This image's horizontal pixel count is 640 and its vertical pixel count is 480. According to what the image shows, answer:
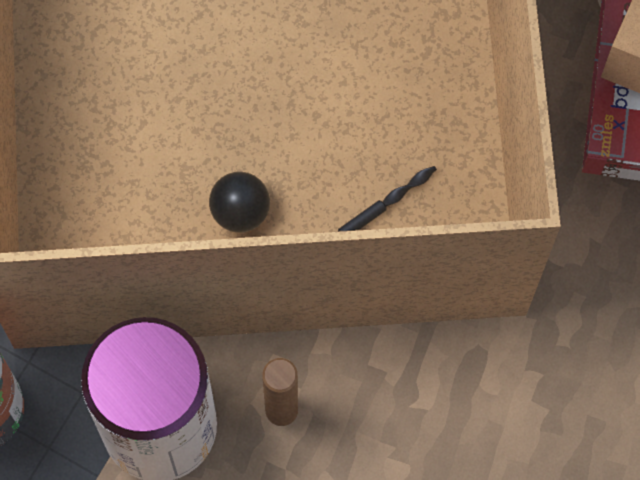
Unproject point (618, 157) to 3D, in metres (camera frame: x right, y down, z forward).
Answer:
(0.170, -0.047, 1.171)

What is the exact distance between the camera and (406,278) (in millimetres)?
1113

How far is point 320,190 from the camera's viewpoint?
1.22 meters

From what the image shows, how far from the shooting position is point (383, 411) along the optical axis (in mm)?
1186

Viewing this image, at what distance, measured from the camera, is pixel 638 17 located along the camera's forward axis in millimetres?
1128

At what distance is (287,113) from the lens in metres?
1.24

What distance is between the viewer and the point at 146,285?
1091 millimetres

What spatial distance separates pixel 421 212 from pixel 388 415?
12.4 centimetres

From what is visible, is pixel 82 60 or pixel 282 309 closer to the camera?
pixel 282 309

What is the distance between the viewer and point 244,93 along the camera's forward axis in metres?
1.24

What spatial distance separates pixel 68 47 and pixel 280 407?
0.27 meters

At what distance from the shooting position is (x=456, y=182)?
122.6 centimetres

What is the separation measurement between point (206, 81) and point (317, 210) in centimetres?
10.6

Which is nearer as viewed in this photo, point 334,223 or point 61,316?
point 61,316

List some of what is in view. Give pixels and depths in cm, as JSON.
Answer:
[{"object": "cylinder", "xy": [280, 391], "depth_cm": 110.1}]

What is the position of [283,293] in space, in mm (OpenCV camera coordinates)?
(-20, 29, 1124)
